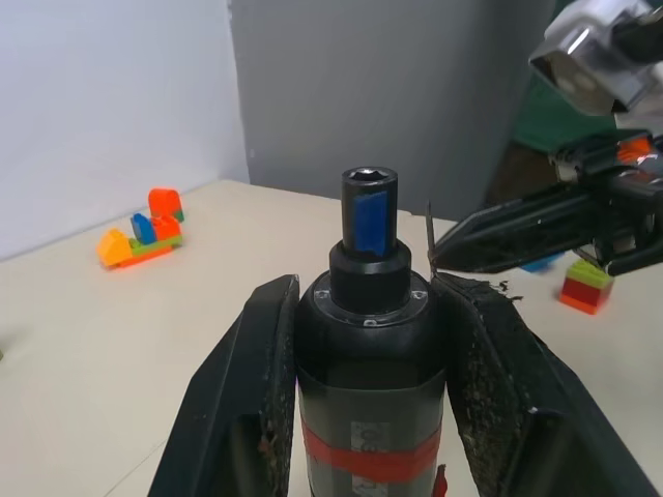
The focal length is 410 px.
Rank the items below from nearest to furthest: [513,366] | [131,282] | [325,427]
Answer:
[513,366], [325,427], [131,282]

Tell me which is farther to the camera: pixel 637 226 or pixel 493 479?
pixel 637 226

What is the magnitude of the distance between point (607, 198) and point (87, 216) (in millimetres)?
631

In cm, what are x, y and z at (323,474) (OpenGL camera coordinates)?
(-0.1, -5.1, -9.4)

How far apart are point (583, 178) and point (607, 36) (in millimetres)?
52

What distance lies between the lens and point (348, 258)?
80mm

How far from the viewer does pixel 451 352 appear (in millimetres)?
85

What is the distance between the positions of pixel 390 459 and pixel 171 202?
0.548 meters

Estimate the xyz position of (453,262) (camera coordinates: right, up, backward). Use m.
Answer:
(0.049, -0.004, -0.162)

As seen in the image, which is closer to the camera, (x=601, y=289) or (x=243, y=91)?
(x=601, y=289)

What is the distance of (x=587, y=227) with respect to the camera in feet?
0.522

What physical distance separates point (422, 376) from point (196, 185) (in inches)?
29.38

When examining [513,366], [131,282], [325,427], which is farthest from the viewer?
[131,282]

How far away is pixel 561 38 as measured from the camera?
0.515 feet

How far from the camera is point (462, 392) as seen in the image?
0.262 ft

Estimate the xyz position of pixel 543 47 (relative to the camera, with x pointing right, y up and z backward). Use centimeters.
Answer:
(8.9, 8.6, -16.7)

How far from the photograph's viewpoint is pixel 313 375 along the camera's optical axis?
0.276 feet

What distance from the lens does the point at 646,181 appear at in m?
0.148

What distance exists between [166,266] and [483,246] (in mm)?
407

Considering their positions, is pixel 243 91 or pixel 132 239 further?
pixel 243 91

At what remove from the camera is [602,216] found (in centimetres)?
15.9

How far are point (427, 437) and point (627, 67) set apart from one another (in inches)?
6.04

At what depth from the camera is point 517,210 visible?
164mm
